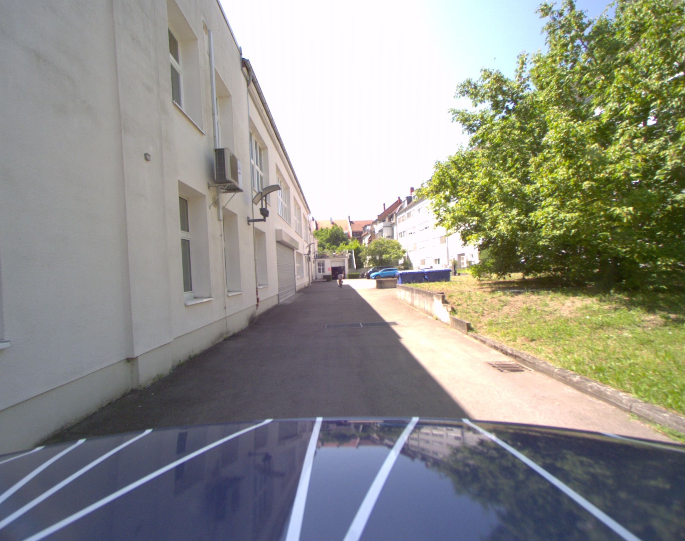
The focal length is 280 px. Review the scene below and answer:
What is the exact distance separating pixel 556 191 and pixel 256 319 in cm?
858

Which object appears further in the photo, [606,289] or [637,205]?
[606,289]

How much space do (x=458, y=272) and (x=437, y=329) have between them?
25690 millimetres

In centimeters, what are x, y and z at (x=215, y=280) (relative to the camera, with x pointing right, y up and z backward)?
(-300, -23, -637)

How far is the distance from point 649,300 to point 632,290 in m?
0.38

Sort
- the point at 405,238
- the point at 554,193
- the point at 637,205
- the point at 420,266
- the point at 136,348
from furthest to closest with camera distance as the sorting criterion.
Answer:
the point at 405,238, the point at 420,266, the point at 637,205, the point at 554,193, the point at 136,348

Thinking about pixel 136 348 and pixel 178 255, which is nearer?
pixel 136 348

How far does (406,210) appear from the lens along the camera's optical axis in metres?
56.1

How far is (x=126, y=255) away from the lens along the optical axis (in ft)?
11.5

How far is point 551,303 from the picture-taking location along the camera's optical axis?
7865 mm

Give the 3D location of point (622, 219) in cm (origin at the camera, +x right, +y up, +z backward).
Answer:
(522, 96, -586)

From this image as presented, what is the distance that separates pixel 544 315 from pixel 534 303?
3.98 feet

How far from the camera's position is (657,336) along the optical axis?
5.36 m

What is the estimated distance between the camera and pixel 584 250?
651cm

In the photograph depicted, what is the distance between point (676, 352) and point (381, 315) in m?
7.69

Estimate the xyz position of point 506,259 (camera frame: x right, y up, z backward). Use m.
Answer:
(5.03, 0.34, -9.34)

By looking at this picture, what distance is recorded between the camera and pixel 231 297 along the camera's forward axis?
7979 mm

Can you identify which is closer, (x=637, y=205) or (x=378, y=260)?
(x=637, y=205)

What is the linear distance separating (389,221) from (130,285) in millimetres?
66294

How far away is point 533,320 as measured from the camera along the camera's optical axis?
6.86m

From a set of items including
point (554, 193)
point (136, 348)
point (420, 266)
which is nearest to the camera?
point (136, 348)

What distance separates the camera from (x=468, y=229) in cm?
904

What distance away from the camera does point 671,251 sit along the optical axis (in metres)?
7.36
